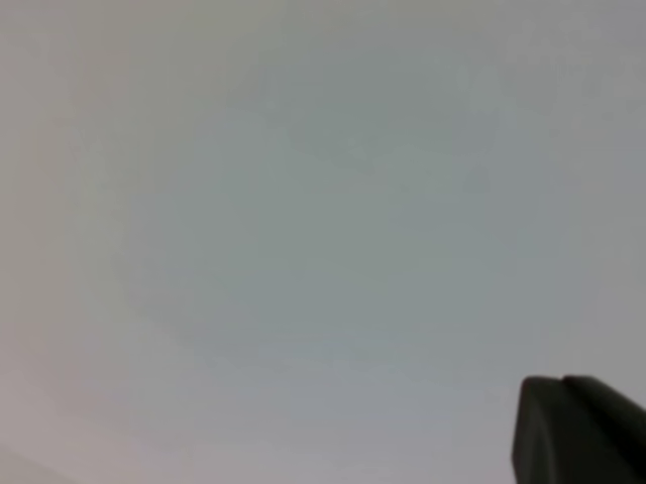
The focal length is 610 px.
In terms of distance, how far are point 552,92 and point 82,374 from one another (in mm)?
371

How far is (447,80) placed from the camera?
0.35 meters

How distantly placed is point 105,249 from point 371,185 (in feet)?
0.60

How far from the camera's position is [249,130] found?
14.69 inches

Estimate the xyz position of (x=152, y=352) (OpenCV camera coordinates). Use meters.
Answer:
(-0.115, 0.067, 0.447)

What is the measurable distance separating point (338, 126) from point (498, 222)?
118 millimetres

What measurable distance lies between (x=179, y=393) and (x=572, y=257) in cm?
29.3

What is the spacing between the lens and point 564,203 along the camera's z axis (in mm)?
384

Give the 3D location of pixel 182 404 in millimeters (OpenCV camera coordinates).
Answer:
(-98, 110, 466)

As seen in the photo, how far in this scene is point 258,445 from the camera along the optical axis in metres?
0.48

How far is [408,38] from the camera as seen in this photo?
1.134ft

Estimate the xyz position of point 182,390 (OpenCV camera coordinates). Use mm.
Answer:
(-97, 98, 460)

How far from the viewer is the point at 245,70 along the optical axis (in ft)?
1.17

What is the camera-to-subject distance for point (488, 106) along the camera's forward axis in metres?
0.36

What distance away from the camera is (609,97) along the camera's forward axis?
1.161 ft

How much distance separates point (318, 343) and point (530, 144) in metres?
0.19

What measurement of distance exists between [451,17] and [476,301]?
0.18 metres

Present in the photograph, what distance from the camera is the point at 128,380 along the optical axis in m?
0.46
